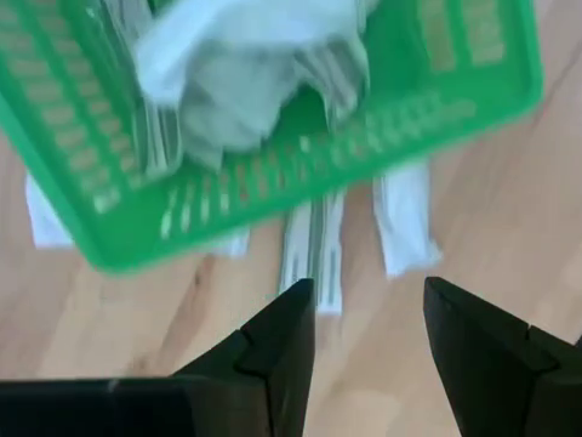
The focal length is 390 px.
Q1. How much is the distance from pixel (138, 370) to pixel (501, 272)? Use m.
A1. approx. 0.194 meters

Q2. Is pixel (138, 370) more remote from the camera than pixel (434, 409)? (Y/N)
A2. N

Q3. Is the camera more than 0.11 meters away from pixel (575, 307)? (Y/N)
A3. Y

